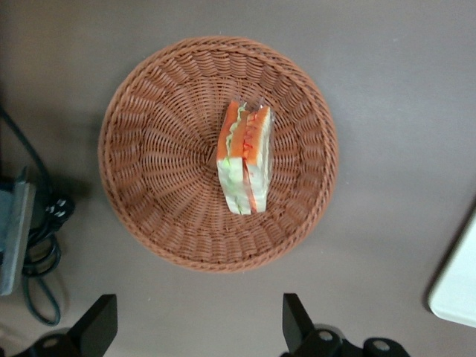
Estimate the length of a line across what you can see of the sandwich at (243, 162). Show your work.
True size ≈ 14.2 cm
Edges: (243, 213), (244, 103)
Apparent size = √((244 - 243)² + (213 - 103)²) = 110 px
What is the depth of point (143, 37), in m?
0.36
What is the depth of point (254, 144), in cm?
28.5
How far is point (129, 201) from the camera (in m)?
0.38
